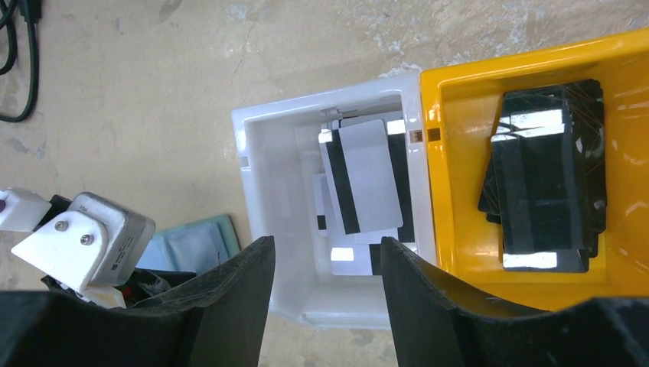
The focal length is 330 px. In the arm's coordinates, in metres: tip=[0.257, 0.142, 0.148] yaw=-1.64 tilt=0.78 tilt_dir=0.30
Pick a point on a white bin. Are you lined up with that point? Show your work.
White bin: pixel (256, 154)
Going straight down, the gripper lands at: (380, 207)
Gap right in the picture ~ -0.072 m
Gap up in the picture ~ 0.042 m
Picture right, in the arm's axes = (cos(yaw), sin(yaw)) = (cos(-1.64), sin(-1.64)) = (-0.069, -0.998)
Picture up, in the arm's axes = (-sin(yaw), cos(yaw)) = (0.998, -0.069)
Move = gap right * picture right + gap up * picture up = -0.072 * (-0.069, -0.998) + 0.042 * (0.998, -0.069) = (0.047, 0.069) m
Target = tip + move = (0.257, 0.142) + (0.047, 0.069) = (0.304, 0.211) m
Length of the move = sqrt(0.047**2 + 0.069**2) = 0.083 m
Lined up (within 0.02 m)? 0.083 >= 0.02, so no
